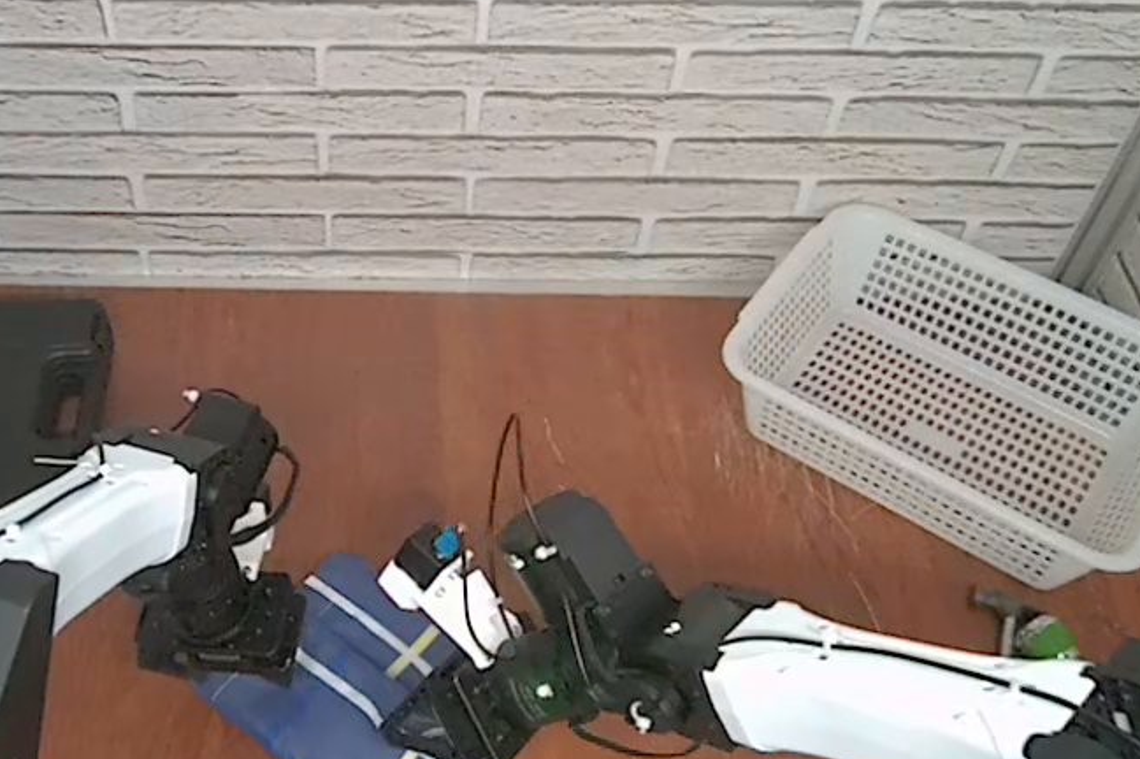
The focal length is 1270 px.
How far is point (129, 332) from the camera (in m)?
1.198
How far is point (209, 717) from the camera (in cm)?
95.1
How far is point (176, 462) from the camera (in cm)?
71.7
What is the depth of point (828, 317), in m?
1.192
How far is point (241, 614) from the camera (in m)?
0.861
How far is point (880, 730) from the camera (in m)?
0.563
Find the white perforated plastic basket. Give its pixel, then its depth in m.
(1033, 429), 1.120 m
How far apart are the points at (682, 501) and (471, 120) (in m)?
0.380
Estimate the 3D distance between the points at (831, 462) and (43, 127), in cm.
74.0
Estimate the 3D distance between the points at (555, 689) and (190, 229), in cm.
64.8
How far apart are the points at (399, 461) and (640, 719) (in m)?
0.471
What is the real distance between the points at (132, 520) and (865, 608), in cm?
63.3
